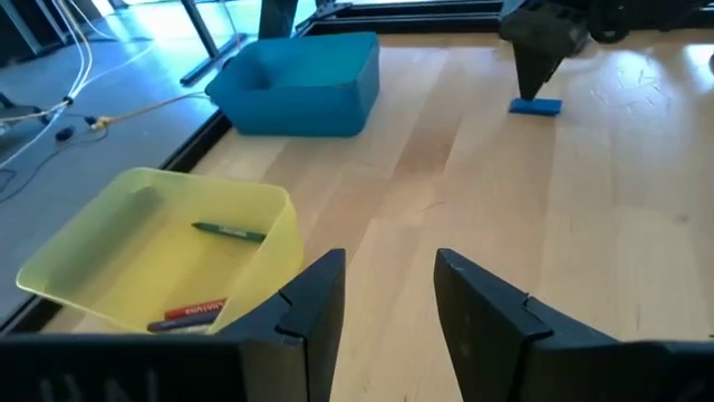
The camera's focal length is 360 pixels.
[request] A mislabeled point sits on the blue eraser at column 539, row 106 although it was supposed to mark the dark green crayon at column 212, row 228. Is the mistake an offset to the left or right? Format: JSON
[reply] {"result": "right"}
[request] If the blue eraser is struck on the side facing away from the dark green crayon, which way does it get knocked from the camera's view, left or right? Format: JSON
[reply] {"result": "left"}
